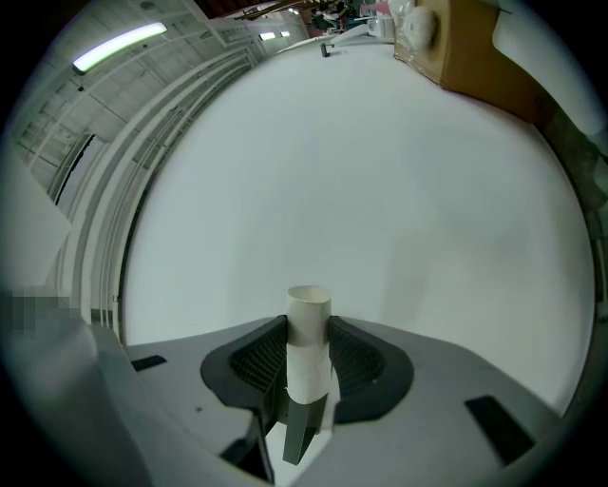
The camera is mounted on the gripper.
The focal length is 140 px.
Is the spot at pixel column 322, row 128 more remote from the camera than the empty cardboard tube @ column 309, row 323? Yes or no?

yes

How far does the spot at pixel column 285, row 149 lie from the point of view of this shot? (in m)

roughly 0.289 meters

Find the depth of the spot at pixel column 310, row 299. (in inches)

roughly 4.2 inches

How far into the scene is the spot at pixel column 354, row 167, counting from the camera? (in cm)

roughly 22.9 centimeters

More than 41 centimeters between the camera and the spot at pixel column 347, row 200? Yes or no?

no

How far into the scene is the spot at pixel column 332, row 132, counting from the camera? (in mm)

roughly 273 millimeters

